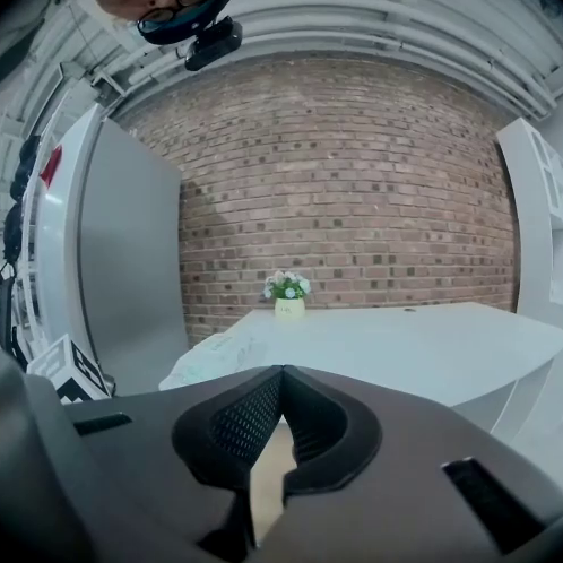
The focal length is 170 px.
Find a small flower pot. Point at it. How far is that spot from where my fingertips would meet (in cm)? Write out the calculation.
Where the fingertips would meet: at (279, 359), depth: about 10.7 cm
Small flower pot: at (286, 308), depth: about 66.2 cm
Forward = object depth - fingertip depth = 66.2 - 10.7 = 55.5 cm
Right of the fingertips: about -0.5 cm
Down from the fingertips: about 5.9 cm
Straight-line distance = sqrt(forward^2 + right^2 + down^2) = sqrt(55.5^2 + (-0.5)^2 + 5.9^2) = 55.8 cm
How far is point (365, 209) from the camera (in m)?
0.725
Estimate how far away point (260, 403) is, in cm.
7.8
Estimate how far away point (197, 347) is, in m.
0.305
